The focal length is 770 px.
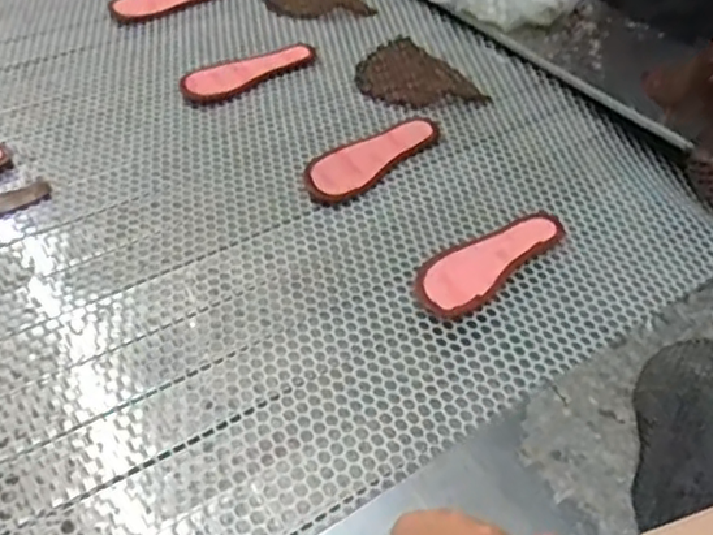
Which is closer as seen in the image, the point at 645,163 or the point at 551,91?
the point at 645,163

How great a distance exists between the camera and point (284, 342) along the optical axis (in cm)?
78.0

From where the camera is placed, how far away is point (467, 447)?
0.663 m

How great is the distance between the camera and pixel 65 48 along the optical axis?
1.185 metres

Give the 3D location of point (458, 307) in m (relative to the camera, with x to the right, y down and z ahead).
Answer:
(0.109, 0.043, 0.824)

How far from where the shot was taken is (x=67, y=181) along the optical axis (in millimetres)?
946

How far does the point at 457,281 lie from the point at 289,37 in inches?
23.42

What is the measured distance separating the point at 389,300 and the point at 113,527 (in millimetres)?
357

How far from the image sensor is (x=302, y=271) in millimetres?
857

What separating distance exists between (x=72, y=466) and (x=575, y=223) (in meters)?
0.643

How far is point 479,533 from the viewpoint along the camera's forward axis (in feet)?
1.792

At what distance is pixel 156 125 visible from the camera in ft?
3.434

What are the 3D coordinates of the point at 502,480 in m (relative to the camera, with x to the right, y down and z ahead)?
(0.124, 0.180, 0.651)

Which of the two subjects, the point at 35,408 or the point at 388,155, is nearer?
the point at 35,408

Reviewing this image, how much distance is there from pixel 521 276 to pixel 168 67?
625 millimetres

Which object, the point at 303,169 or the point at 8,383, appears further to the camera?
the point at 303,169

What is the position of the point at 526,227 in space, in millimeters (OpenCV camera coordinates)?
(206, -49, 934)

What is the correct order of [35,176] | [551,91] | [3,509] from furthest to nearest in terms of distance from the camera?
1. [551,91]
2. [35,176]
3. [3,509]

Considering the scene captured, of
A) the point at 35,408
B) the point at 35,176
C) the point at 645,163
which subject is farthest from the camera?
the point at 645,163

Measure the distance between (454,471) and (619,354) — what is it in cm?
22.3

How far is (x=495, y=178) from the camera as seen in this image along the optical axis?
3.390 feet

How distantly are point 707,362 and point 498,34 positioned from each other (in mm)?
723

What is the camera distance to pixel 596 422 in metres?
0.687
